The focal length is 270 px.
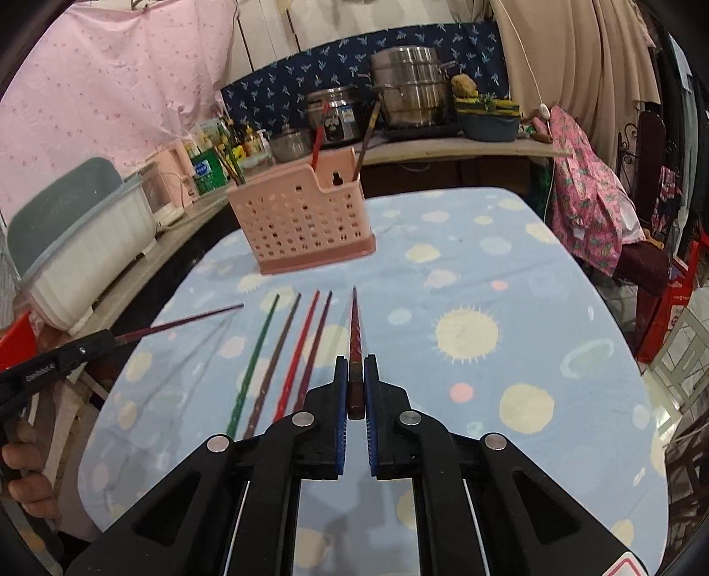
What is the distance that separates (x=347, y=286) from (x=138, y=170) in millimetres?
748

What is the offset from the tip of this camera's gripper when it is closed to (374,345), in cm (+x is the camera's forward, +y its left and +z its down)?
(13.1, -1.6, 0.9)

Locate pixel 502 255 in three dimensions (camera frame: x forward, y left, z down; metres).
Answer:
(0.314, -0.186, -0.054)

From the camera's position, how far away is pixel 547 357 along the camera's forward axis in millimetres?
196

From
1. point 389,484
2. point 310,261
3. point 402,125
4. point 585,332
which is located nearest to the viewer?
point 389,484

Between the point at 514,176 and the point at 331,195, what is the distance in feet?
2.56

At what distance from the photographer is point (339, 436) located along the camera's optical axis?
0.07m

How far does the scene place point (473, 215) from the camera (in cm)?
40.7

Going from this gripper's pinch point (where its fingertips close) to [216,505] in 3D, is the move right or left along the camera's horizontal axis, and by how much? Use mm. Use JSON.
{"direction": "left", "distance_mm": 32}

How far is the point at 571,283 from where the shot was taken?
24.7 cm

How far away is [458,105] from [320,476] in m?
0.99

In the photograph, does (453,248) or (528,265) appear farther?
(453,248)

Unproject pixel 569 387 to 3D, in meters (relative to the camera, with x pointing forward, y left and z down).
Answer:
(0.168, -0.177, 0.074)

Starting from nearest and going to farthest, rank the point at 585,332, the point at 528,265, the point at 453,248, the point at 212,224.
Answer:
the point at 585,332, the point at 528,265, the point at 453,248, the point at 212,224

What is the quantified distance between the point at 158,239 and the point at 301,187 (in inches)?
20.87

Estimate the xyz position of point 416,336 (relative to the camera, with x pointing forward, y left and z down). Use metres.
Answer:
(0.255, -0.057, 0.037)

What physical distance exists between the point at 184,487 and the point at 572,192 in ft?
3.52

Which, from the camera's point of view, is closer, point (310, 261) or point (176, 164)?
point (310, 261)

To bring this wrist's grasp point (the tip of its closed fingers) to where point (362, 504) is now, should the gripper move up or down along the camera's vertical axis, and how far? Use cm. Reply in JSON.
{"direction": "down", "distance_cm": 10.7}

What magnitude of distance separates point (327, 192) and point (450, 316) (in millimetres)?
210

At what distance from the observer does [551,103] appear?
735 millimetres

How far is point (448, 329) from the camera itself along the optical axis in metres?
0.25

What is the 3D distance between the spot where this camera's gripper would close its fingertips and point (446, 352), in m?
0.13

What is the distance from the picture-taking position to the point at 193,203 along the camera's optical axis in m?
0.81

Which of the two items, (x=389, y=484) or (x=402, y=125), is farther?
(x=402, y=125)

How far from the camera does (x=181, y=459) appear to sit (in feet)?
0.65

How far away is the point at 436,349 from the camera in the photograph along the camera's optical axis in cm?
23.9
